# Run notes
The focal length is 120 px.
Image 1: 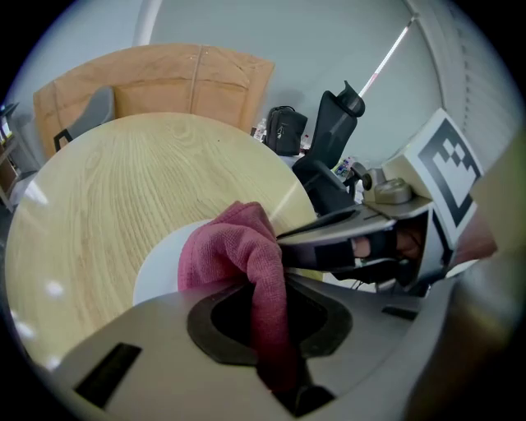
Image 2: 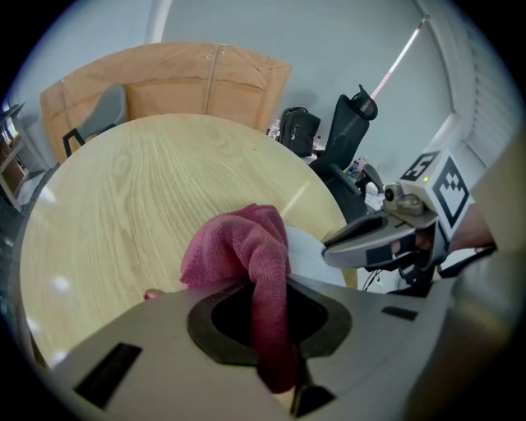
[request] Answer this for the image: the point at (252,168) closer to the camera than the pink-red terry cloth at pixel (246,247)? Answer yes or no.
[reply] no
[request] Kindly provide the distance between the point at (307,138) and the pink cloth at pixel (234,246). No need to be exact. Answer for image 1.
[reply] 1.27m
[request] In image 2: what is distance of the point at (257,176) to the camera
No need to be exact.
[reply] 0.21m
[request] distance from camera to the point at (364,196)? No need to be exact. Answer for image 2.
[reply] 0.93m
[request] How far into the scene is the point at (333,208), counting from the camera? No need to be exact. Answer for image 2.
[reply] 0.25m
